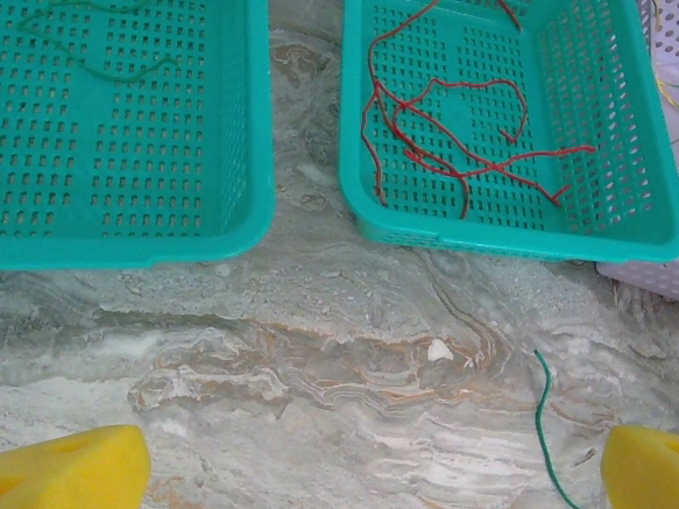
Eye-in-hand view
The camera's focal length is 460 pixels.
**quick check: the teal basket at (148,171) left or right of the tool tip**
The answer is left.

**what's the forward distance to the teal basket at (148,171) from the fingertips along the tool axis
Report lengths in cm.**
Looks like 27.9 centimetres.

